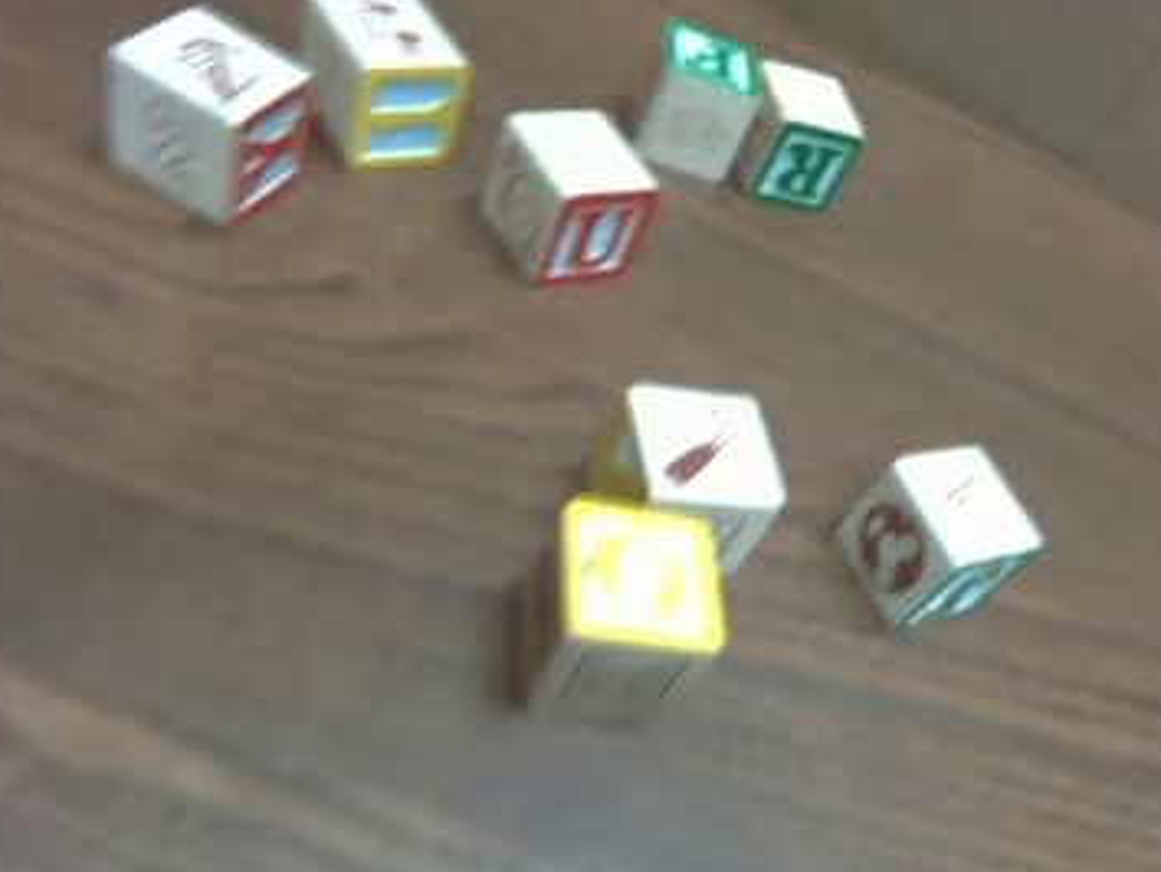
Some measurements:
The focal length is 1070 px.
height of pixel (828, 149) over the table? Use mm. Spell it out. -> twenty-three millimetres
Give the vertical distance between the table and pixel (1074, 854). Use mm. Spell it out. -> zero millimetres
